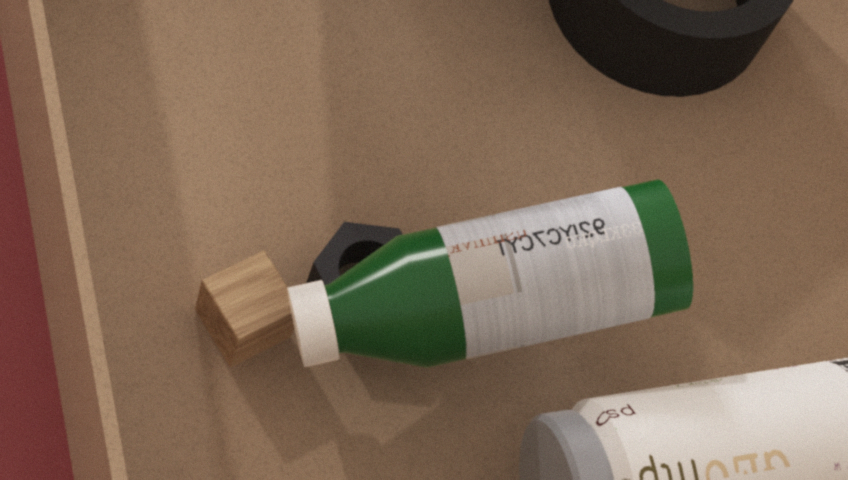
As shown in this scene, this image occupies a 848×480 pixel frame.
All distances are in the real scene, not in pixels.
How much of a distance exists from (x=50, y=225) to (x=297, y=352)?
11.8cm

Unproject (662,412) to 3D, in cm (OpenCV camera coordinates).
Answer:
(8.6, 6.2, 67.2)

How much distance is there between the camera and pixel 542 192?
2.562 ft

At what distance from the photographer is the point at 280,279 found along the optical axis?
70.8cm

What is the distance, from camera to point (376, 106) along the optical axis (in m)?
0.783

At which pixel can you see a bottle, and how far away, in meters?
(504, 281), 0.673 meters

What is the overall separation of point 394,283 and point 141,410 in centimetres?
11.1

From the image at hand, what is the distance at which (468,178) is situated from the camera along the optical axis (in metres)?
0.777

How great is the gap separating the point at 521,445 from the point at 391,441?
0.169ft

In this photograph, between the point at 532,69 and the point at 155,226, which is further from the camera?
the point at 532,69

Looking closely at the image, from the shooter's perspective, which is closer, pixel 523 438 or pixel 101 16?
pixel 523 438

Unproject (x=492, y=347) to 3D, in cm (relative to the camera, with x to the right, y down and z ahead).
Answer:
(2.5, 3.9, 68.6)

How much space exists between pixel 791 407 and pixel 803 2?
9.71 inches

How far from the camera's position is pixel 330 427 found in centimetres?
71.5

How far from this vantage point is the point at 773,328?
77.5 centimetres

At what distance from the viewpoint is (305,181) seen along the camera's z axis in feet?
2.494

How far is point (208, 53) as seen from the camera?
77.7cm

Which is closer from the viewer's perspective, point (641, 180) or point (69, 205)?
point (69, 205)
